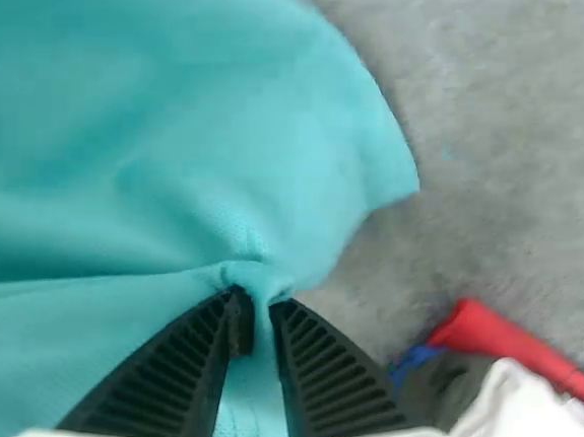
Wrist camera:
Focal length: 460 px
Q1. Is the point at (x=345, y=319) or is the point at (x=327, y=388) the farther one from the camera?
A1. the point at (x=345, y=319)

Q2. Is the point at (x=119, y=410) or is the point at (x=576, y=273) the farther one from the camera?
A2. the point at (x=576, y=273)

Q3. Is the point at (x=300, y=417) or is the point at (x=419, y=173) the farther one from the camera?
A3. the point at (x=419, y=173)

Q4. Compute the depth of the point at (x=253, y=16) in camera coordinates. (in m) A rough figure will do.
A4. 0.22 m

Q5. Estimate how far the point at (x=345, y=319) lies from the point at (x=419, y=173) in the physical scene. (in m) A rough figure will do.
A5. 0.10 m

